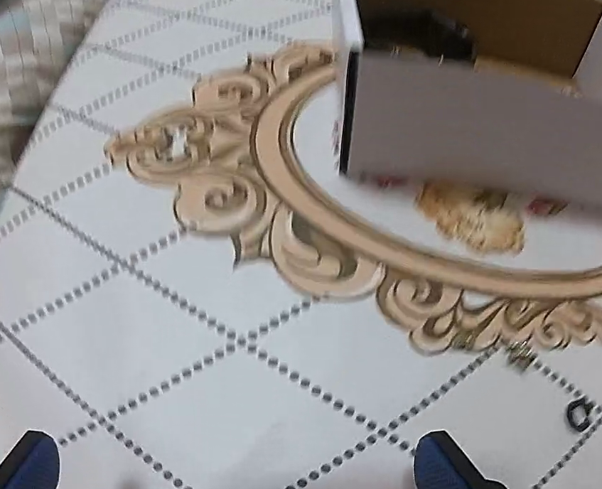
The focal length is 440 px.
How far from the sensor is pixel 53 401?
0.479 ft

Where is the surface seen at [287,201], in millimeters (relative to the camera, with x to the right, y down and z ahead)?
(-6, -19, 194)

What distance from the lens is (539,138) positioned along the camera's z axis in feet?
0.539

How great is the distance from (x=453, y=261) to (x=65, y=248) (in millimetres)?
174

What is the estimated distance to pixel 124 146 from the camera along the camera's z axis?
21.2cm

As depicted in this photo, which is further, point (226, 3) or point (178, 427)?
point (226, 3)

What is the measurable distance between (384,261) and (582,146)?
0.354 ft

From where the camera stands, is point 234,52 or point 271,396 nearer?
point 271,396

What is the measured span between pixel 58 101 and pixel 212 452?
8.91 inches

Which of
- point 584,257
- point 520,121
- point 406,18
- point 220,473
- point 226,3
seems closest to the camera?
point 220,473

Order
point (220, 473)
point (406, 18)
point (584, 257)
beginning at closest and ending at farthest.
point (220, 473) < point (584, 257) < point (406, 18)

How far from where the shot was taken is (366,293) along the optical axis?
6.79 inches

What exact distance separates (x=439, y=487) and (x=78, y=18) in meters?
0.413

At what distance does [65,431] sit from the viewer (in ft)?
0.460

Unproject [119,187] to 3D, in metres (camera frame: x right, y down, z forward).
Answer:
(-0.087, -0.030, 0.198)

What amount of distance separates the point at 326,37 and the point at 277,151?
10.6 centimetres

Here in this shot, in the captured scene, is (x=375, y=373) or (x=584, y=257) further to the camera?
(x=584, y=257)

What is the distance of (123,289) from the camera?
0.171 metres

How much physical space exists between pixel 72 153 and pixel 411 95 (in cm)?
17.3

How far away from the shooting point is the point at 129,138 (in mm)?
214

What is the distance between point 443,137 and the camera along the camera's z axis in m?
0.173

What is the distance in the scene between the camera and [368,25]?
241 millimetres

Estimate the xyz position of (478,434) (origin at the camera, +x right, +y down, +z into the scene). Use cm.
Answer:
(7.0, 6.8, 14.5)
